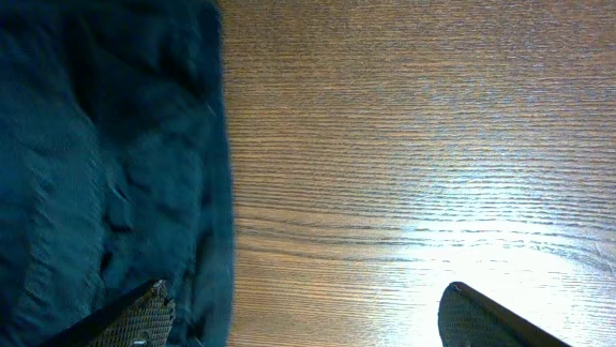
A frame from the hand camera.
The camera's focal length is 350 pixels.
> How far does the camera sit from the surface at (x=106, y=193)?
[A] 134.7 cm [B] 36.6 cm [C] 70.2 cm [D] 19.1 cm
D
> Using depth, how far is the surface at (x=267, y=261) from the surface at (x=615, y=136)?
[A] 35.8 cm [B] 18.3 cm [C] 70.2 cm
B
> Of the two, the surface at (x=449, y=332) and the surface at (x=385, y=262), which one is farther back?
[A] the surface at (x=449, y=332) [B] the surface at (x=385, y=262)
B
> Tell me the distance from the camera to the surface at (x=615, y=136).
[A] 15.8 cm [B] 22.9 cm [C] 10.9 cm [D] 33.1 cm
A
